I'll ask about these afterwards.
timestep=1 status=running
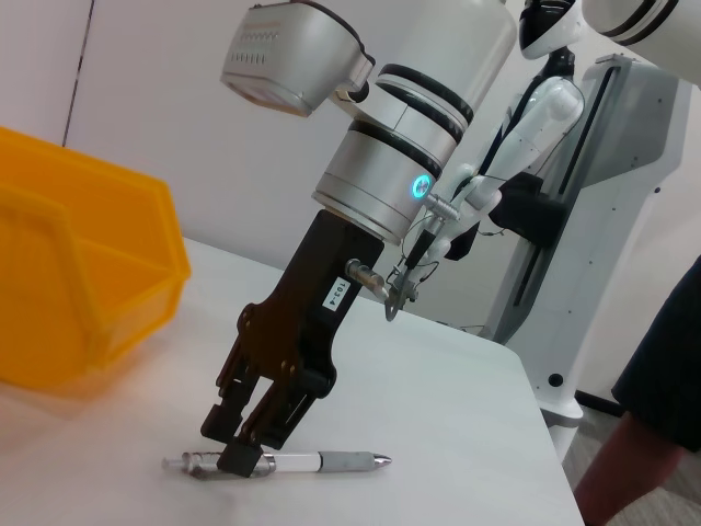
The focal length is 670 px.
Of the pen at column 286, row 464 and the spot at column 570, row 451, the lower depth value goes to the pen at column 286, row 464.
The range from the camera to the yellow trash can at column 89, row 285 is 37 centimeters.
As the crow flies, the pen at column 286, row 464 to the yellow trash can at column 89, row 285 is 16 centimeters.
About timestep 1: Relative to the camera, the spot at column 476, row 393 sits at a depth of 61 centimeters.
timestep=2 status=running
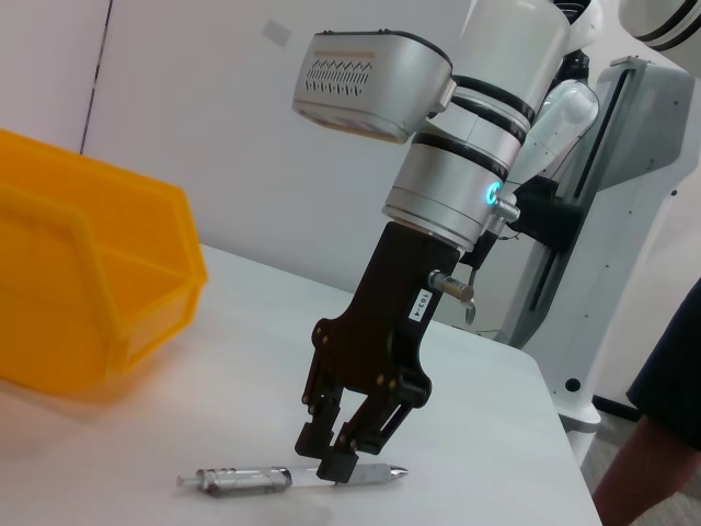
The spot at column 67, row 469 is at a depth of 35 centimeters.
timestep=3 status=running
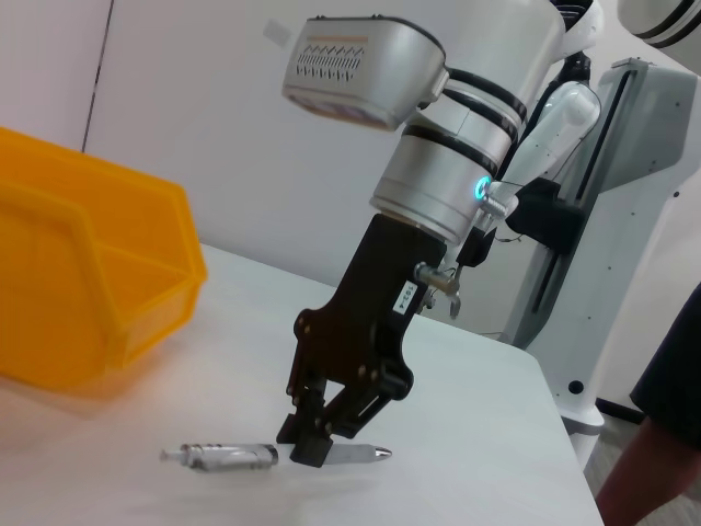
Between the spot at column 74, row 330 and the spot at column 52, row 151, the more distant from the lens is the spot at column 52, row 151.
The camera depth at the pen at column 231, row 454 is 37 centimeters.
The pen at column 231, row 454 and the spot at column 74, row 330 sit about 11 centimeters from each other.
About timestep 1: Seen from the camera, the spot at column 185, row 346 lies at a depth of 52 centimeters.
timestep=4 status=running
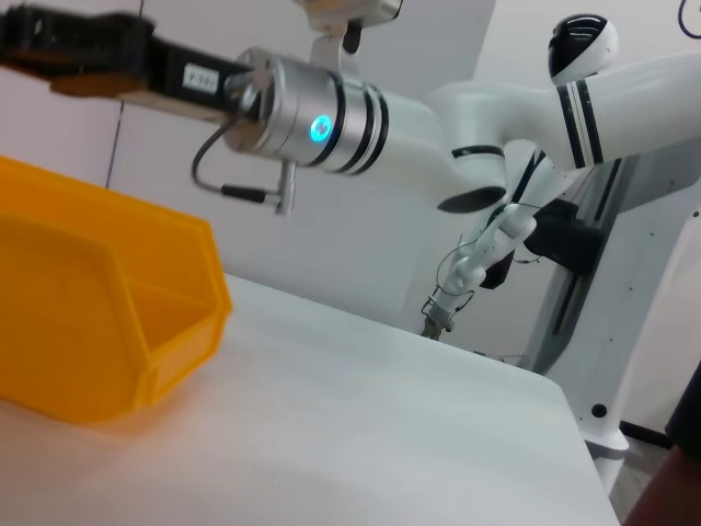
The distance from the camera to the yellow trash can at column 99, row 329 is 38 centimeters.
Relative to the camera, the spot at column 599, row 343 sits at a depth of 193 centimeters.
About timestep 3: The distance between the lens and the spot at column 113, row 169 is 49 centimeters.
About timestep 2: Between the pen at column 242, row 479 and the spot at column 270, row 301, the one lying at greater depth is the spot at column 270, row 301.
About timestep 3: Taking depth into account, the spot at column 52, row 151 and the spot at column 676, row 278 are 265 centimeters apart.
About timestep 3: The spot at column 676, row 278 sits 266 centimeters from the camera.
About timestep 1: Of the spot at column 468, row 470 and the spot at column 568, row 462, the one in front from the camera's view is the spot at column 468, row 470.
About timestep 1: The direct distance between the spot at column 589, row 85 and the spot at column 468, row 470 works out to 181 centimeters.
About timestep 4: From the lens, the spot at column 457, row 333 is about 257 centimeters away.
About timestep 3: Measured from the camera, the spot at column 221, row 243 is 84 centimeters away.
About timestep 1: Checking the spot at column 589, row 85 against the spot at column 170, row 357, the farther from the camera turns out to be the spot at column 589, row 85.
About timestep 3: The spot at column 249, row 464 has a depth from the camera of 38 centimeters.
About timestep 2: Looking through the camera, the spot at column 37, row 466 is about 34 centimeters away.
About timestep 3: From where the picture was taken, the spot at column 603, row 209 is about 188 centimeters away.
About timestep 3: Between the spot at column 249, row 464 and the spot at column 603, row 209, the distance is 171 centimeters.
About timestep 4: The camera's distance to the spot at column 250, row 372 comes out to 56 centimeters.
